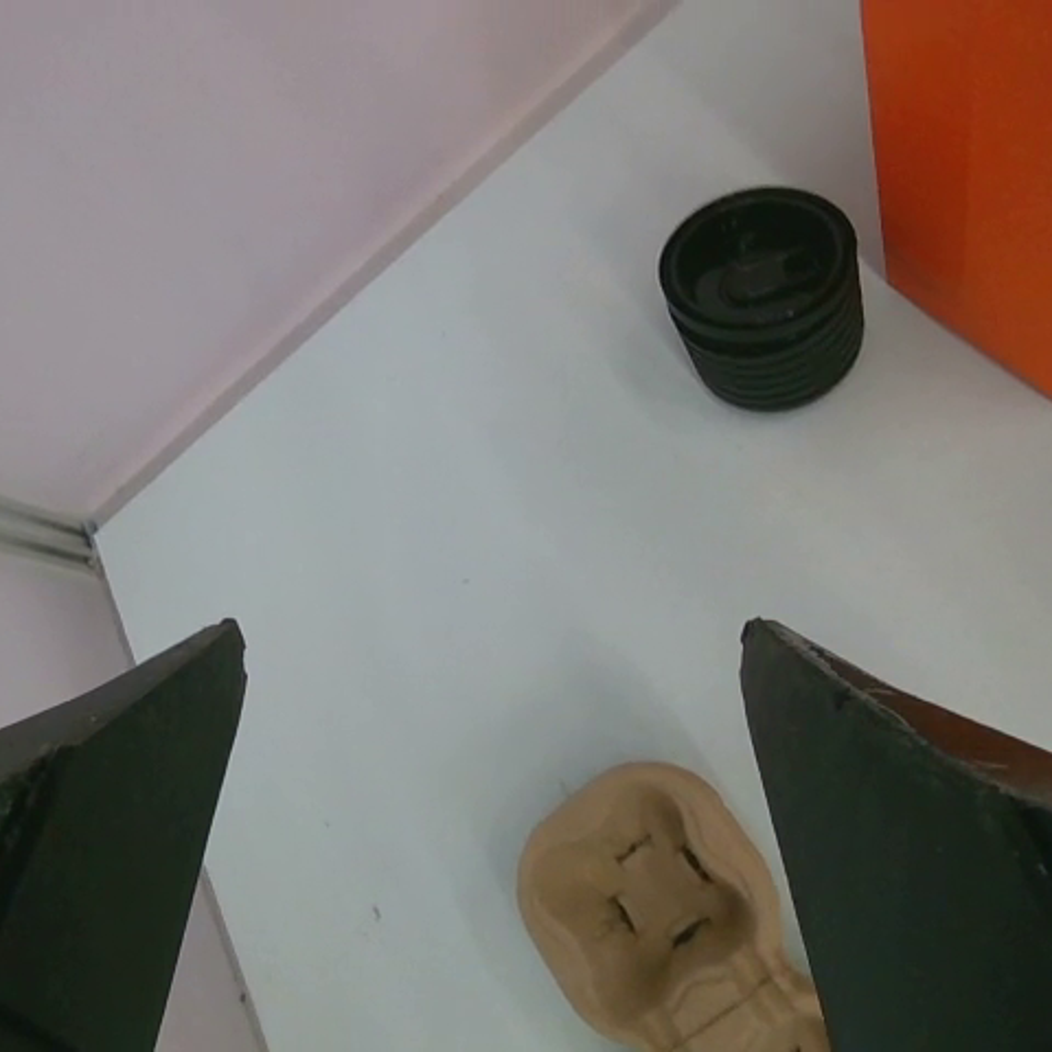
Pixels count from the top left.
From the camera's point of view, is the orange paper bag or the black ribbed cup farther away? The black ribbed cup sits farther back.
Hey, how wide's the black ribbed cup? Probably around 8.7 centimetres.
